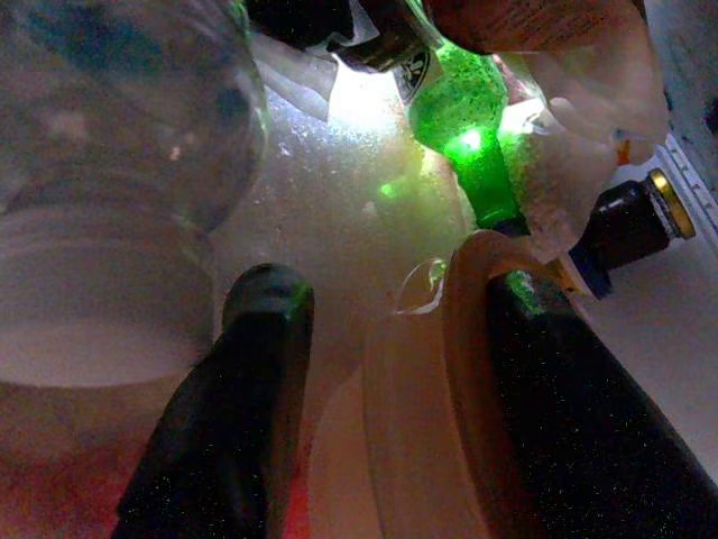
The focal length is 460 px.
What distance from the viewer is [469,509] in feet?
0.216

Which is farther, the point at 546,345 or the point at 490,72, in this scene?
the point at 490,72

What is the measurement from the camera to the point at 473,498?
66 mm

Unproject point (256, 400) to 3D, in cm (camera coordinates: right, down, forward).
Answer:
(-1.5, 1.8, 6.3)

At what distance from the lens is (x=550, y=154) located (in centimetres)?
31.8

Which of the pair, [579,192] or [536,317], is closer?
[536,317]

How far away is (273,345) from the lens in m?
0.071

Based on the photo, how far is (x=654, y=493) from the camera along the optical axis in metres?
0.051

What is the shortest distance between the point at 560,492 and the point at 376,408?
1.26 inches

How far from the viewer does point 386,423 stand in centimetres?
7.9

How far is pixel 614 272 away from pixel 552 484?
435mm

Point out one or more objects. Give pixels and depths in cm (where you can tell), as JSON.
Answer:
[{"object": "clear jar", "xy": [112, 167]}, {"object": "pale tan tub", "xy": [425, 404], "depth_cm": 7.6}, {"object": "dark gold-capped bottle", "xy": [628, 220], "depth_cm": 40.1}, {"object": "green bottle", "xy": [466, 135], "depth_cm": 30.7}]

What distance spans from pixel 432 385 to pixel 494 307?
0.79 inches

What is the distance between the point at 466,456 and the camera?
0.226ft

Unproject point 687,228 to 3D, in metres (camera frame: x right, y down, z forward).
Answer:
(0.273, -0.032, 0.382)

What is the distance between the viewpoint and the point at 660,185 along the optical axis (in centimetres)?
38.9

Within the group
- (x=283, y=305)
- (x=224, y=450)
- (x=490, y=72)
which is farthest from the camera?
(x=490, y=72)

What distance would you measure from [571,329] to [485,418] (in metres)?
0.020
